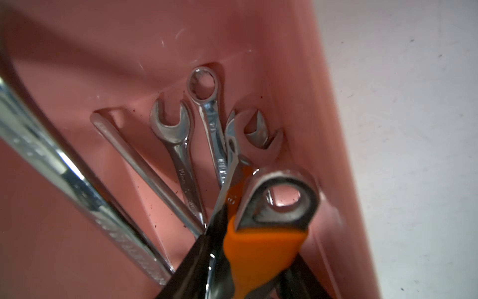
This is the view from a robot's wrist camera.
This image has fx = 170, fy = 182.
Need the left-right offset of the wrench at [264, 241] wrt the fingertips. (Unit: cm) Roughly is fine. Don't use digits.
Right by one centimetre.
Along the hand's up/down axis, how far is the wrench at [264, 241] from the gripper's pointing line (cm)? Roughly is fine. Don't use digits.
Up by three centimetres.
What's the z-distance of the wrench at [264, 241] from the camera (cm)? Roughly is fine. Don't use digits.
Six centimetres.
